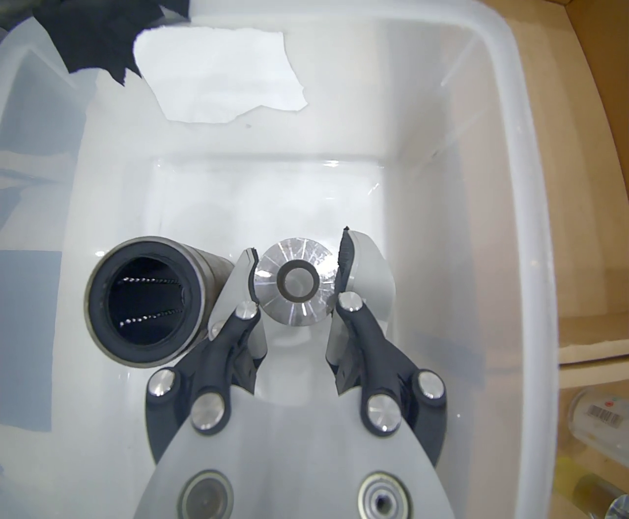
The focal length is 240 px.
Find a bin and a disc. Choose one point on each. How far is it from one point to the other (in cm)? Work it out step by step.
Bin: at (521, 206), depth ≈ 6.8 cm
Disc: at (295, 289), depth ≈ 11.1 cm
Difference across the image ≈ 7.8 cm
Depth difference = 11.1 - 6.8 = 4.3 cm
Total distance = sqrt(difference across the image^2 + depth difference^2) = sqrt(7.8^2 + 4.3^2) = 8.9 cm
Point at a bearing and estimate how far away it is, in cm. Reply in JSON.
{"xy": [141, 307], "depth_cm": 10.5}
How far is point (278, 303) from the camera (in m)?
0.11
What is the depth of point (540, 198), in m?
0.07
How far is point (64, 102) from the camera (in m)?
0.10
